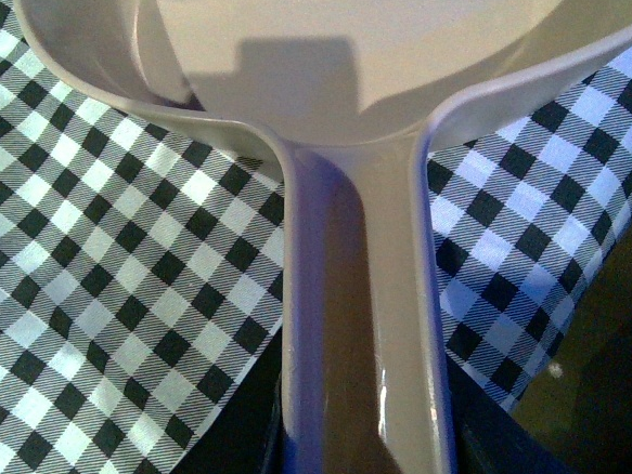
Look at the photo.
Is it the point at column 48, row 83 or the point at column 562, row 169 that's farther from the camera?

That's the point at column 48, row 83.

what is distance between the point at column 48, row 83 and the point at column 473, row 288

About 19.6 centimetres.

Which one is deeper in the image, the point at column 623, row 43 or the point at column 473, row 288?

I'd go with the point at column 473, row 288.

